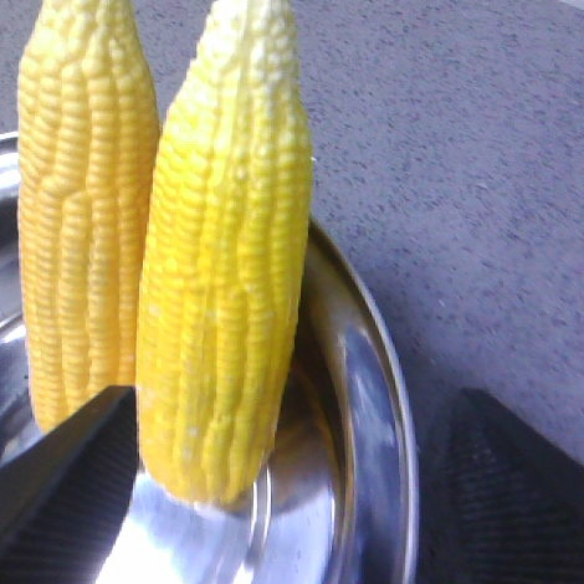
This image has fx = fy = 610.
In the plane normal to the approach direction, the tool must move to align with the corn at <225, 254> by 0.02 metres to the left and 0.02 metres up.
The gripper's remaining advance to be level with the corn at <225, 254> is 0.05 metres.
